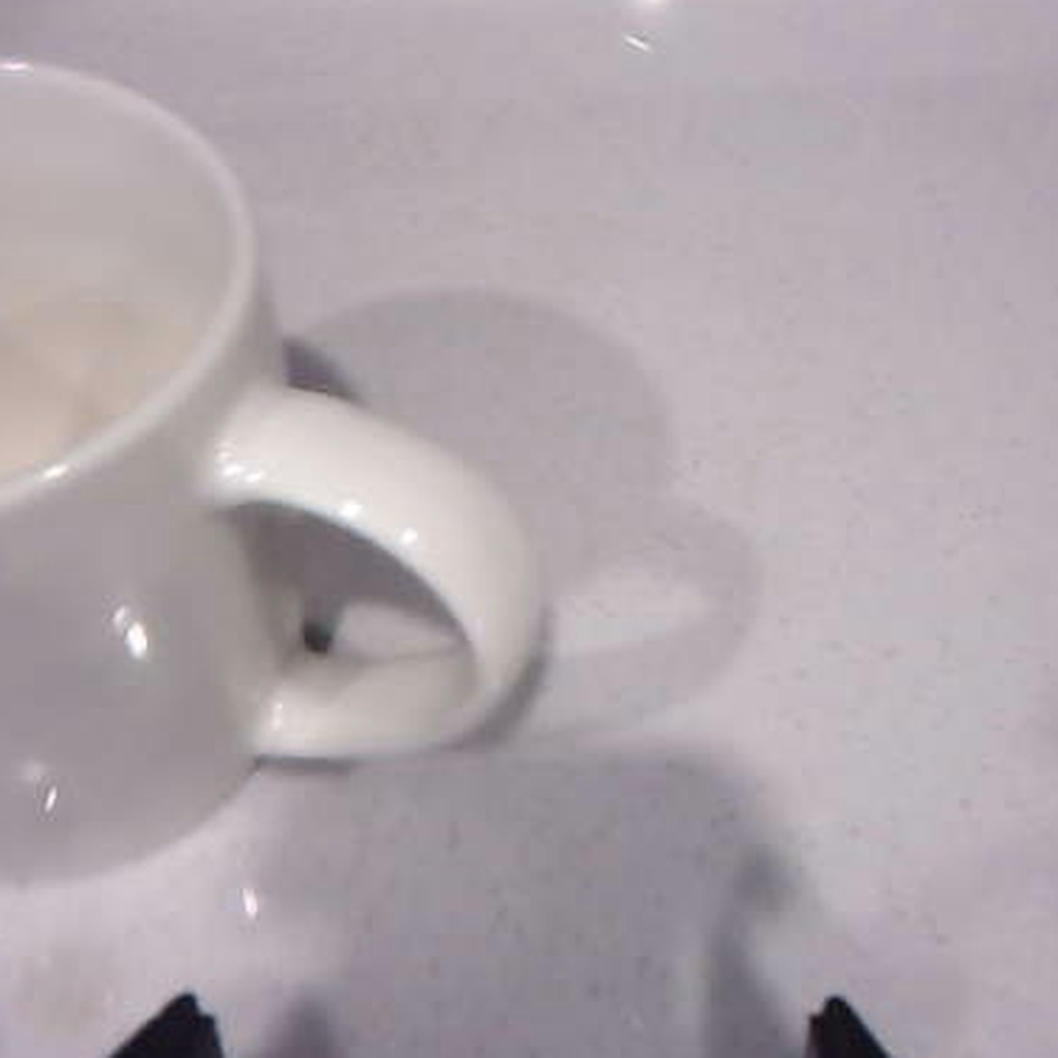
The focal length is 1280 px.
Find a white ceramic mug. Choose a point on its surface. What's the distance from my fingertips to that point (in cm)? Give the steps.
Where the fingertips would meet: at (517, 1045), depth: about 9.6 cm
White ceramic mug: at (9, 407), depth: about 19.9 cm
Ahead = object depth - fingertip depth = 19.9 - 9.6 = 10.3 cm
Right of the fingertips: about -8.8 cm
Down from the fingertips: about -5.8 cm
Distance = sqrt(ahead^2 + right^2 + down^2) = sqrt(10.3^2 + (-8.8)^2 + (-5.8)^2) = 14.7 cm
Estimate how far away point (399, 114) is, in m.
0.332
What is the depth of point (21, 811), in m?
0.174
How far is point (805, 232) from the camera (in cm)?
31.6
